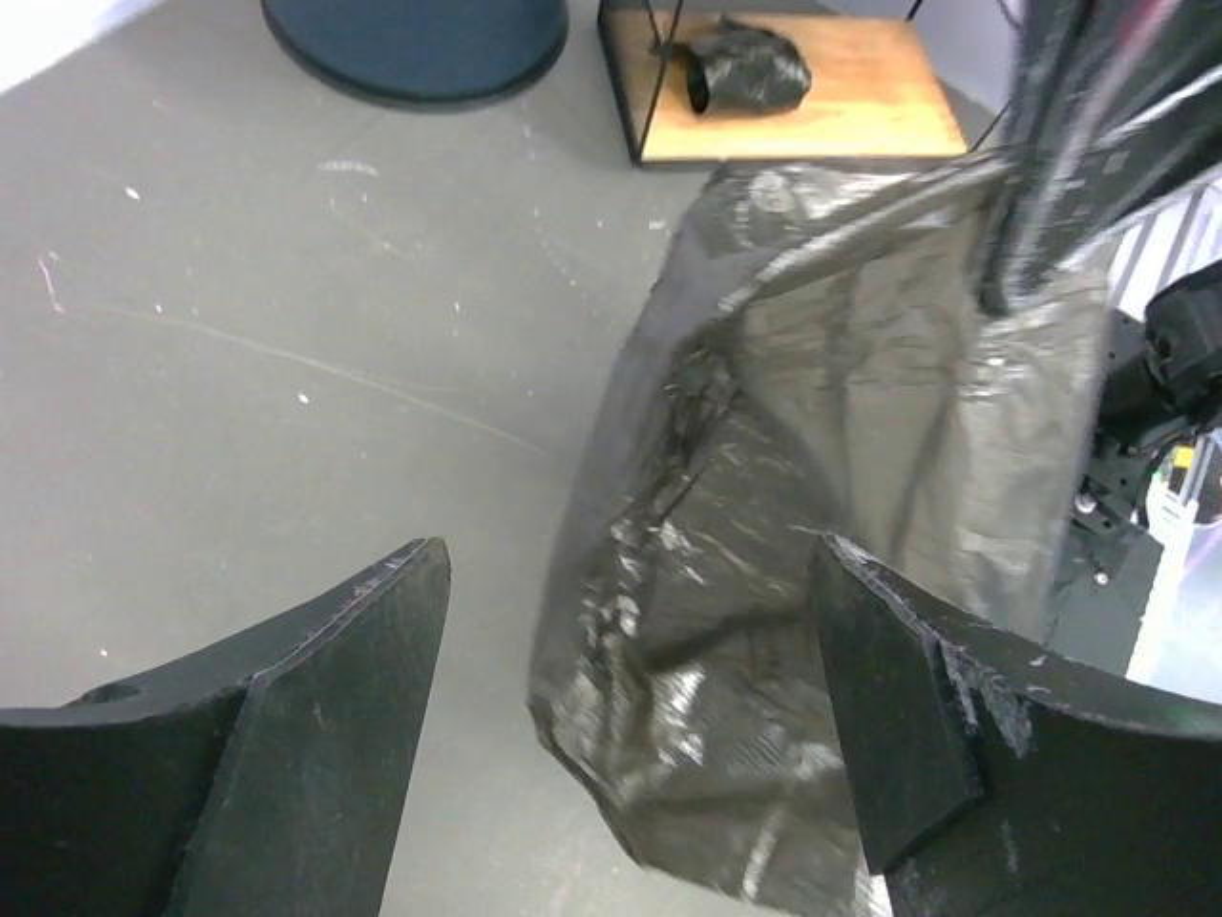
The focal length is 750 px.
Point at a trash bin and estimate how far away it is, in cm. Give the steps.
Location: (426, 52)
Endpoints: (289, 52), (560, 52)
Span in pixels = 560 - 289 = 271 px
Real span: about 20.0 cm
Distance from the camera = focal length * real span / span in pixels = 750 * 20.0 / 271 = 55.4 cm
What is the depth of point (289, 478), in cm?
42.8
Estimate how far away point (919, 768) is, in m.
0.09
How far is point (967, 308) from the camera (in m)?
0.16
